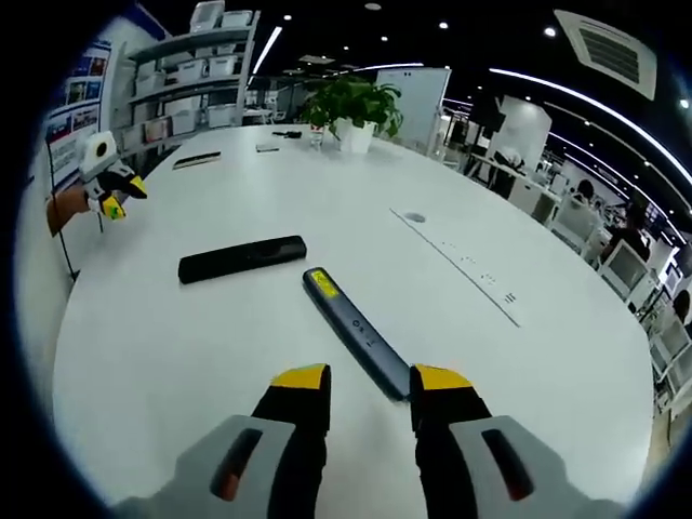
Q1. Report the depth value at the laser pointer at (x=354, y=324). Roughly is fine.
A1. About 18 cm

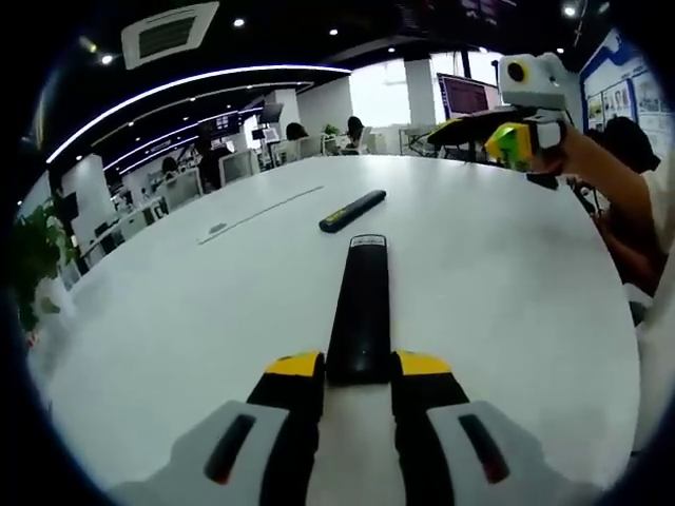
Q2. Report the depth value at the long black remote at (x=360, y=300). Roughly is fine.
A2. About 15 cm

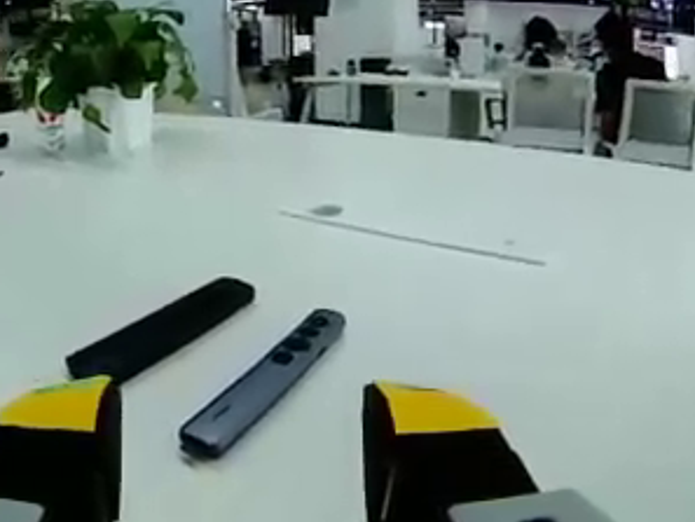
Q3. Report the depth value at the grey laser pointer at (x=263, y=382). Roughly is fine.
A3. About 26 cm

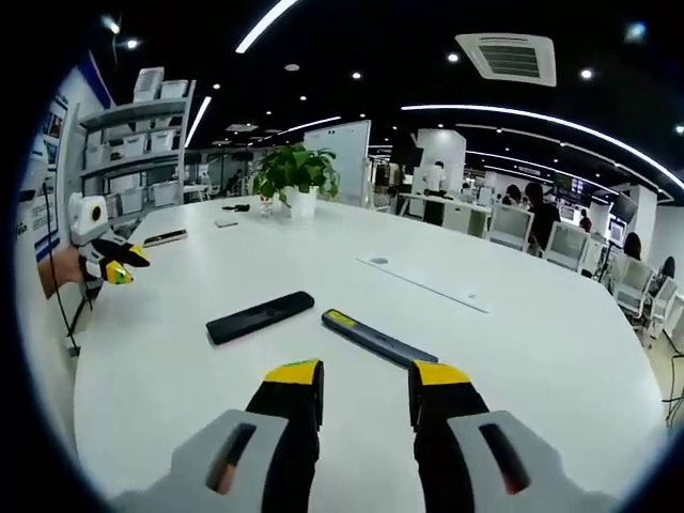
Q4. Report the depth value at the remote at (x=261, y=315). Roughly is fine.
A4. About 25 cm

